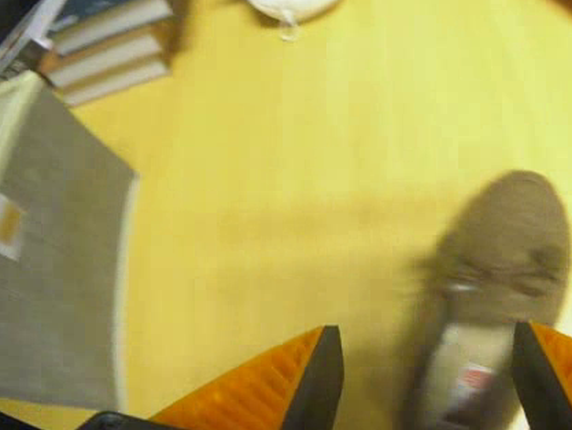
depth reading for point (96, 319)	36.1 cm
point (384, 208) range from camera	34.8 cm
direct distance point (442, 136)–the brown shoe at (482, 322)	20.5 cm
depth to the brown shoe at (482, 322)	21.9 cm
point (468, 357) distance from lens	21.5 cm
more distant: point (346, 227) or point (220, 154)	point (220, 154)
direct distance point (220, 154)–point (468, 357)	31.1 cm
